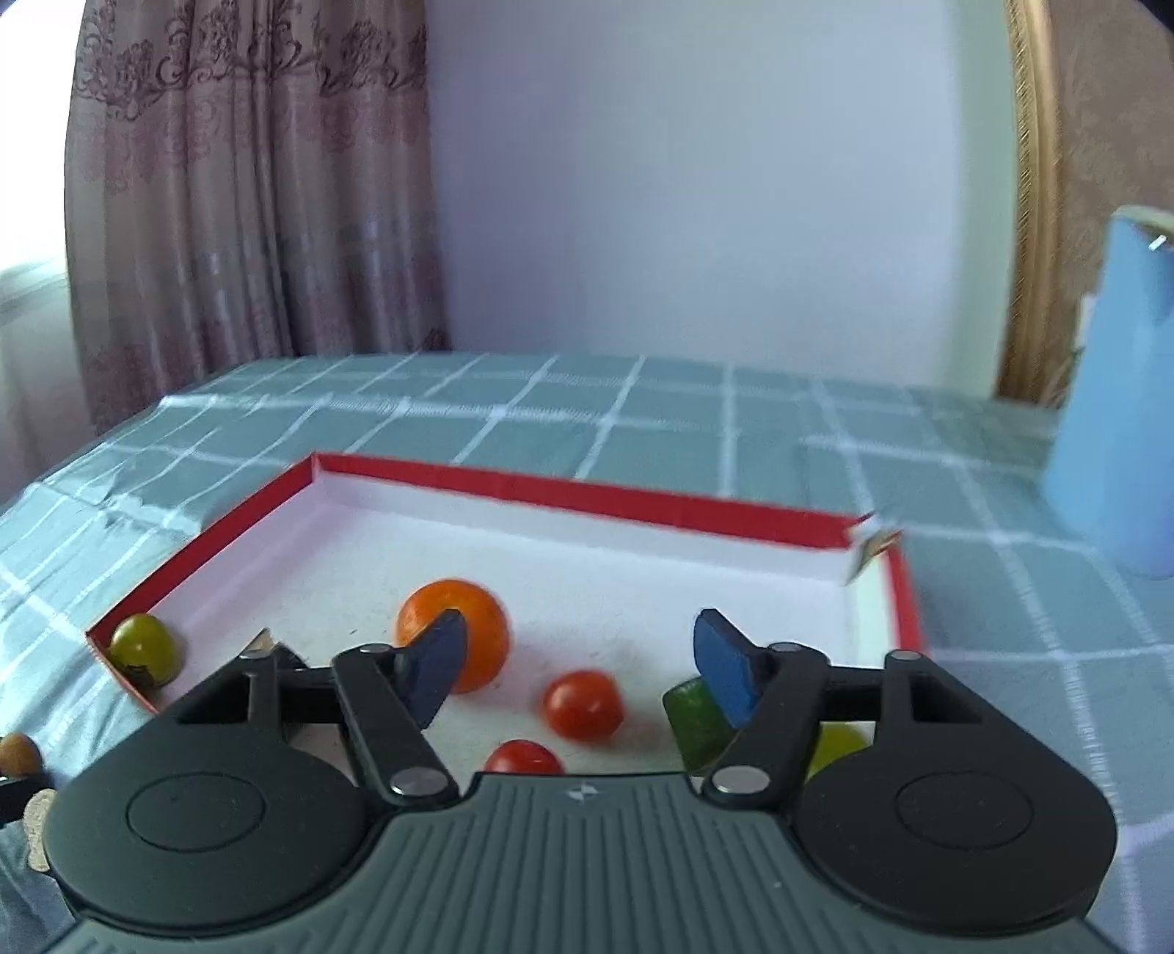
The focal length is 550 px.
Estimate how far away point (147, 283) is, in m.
0.696
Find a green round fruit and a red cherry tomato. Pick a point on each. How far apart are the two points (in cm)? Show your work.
Green round fruit: pixel (144, 650), depth ≈ 17.1 cm
Red cherry tomato: pixel (580, 704), depth ≈ 16.9 cm
Gap in the image plane ≈ 18.5 cm
Depth gap = 17.1 − 16.9 = 0.2 cm
Distance = √(gap in the image plane² + depth gap²) = √(18.5² + 0.2²) = 18.5 cm
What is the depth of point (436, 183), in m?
1.144
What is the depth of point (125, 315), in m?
0.670
